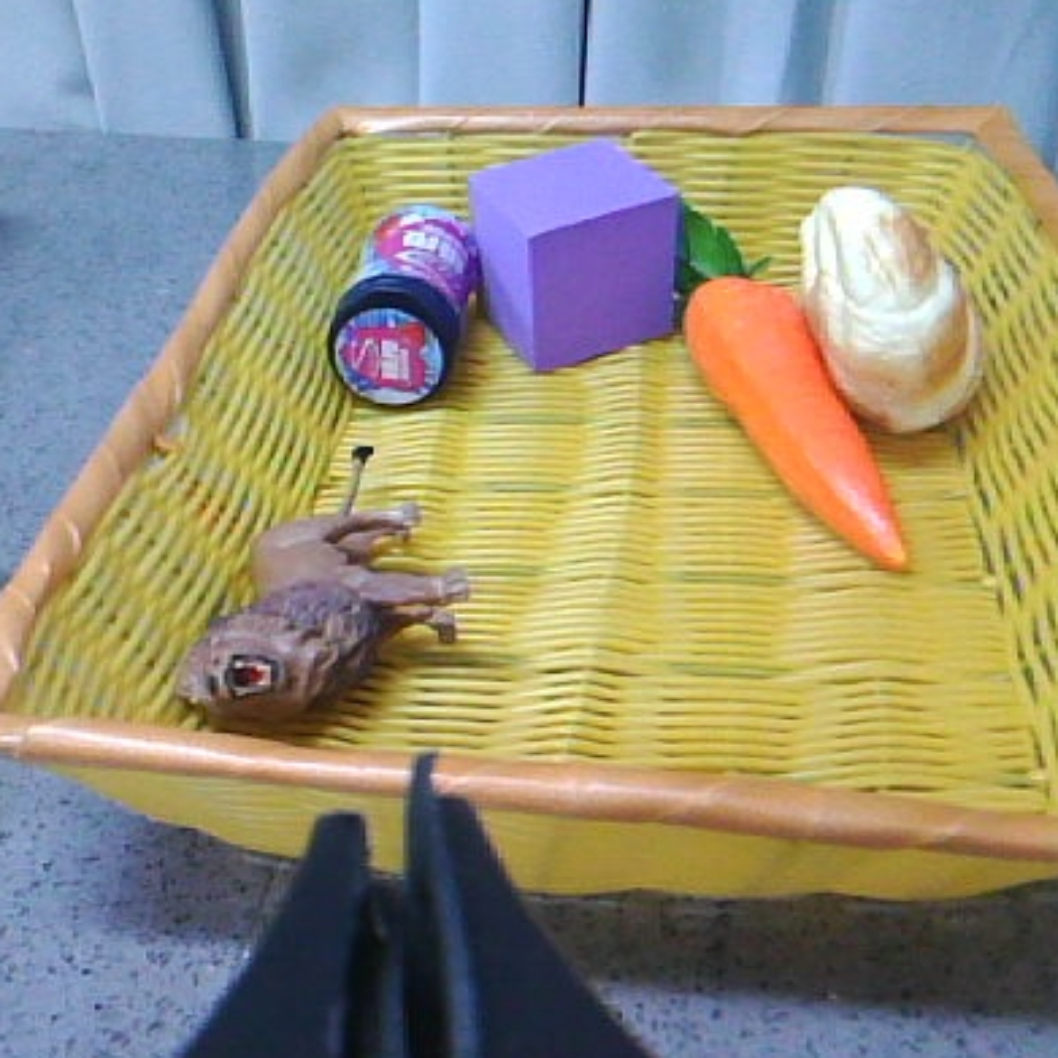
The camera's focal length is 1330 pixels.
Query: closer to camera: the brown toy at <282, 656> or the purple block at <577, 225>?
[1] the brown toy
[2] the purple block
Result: [1] the brown toy
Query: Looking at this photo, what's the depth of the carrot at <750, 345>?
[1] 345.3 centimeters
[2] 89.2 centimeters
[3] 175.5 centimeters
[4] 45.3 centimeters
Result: [4] 45.3 centimeters
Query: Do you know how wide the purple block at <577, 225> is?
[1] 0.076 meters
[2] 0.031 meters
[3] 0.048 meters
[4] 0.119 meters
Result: [1] 0.076 meters
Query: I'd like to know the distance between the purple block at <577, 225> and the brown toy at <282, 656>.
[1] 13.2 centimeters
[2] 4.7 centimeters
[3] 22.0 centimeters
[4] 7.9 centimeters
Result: [3] 22.0 centimeters
